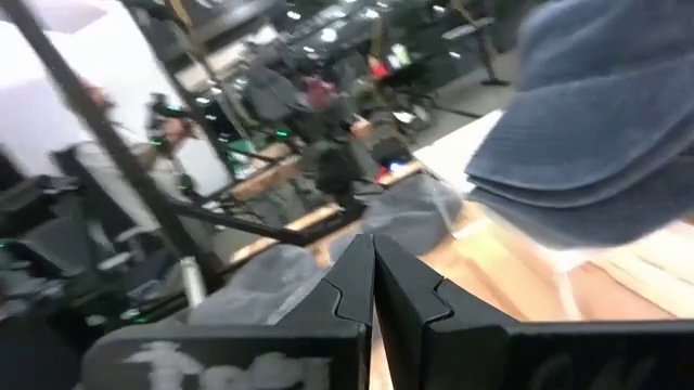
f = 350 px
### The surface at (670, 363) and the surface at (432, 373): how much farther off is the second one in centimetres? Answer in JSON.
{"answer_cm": 2.5}

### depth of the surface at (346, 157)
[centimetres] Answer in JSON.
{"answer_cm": 63.4}

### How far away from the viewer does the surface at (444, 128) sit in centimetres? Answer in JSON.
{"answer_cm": 360.9}

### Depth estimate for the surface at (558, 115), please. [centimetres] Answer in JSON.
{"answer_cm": 21.8}

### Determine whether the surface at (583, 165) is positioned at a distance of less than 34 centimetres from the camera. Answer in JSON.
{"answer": true}

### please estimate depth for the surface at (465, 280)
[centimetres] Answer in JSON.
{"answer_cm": 47.3}

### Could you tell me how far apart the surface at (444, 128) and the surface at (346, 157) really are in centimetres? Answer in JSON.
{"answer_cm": 320.3}

